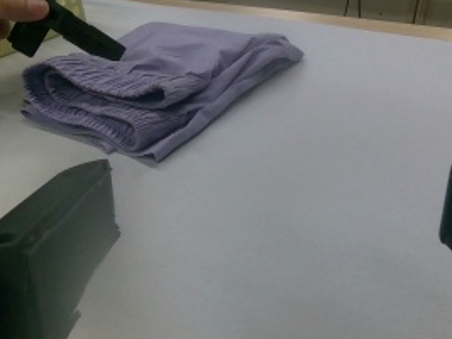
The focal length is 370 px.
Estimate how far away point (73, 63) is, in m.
0.274
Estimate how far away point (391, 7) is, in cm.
137.5
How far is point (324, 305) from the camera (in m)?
0.155
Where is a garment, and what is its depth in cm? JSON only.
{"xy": [134, 104], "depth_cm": 24.5}
